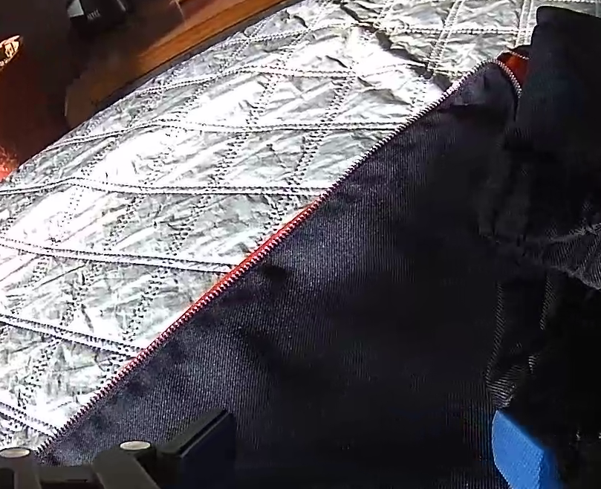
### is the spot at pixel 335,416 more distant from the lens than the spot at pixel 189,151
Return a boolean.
False

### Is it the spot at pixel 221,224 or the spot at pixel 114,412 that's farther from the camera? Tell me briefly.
Probably the spot at pixel 221,224.

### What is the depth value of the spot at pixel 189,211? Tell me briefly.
Approximately 30.3cm.

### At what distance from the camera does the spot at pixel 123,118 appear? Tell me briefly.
About 38.8cm.

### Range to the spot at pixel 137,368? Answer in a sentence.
The camera is 22.0cm from the spot at pixel 137,368.

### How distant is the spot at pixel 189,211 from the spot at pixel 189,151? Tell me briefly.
Estimated: 5.5cm.

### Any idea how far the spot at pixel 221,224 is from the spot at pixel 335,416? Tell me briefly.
approx 13.0cm

